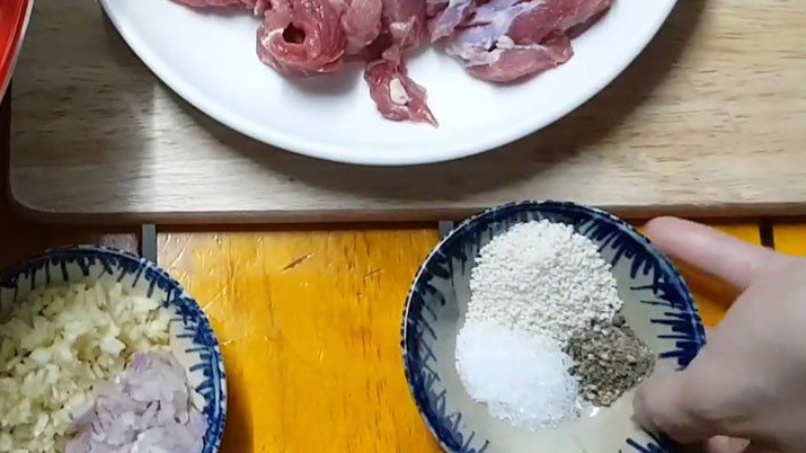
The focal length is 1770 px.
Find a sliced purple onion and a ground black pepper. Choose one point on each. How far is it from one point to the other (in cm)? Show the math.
Sliced purple onion: pixel (131, 437), depth ≈ 56.2 cm
Ground black pepper: pixel (609, 360), depth ≈ 58.0 cm
Offset in the image plane ≈ 15.6 cm
Depth offset = 58.0 − 56.2 = 1.8 cm
Straight-line distance = √(offset in the image plane² + depth offset²) = √(15.6² + 1.8²) = 15.7 cm
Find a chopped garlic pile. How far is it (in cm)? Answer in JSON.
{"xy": [52, 365], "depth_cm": 56.5}
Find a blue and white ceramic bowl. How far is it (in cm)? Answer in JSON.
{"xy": [581, 441], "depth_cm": 58.1}
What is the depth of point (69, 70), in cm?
60.0
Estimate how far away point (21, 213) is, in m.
0.591
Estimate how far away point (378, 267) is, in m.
0.600
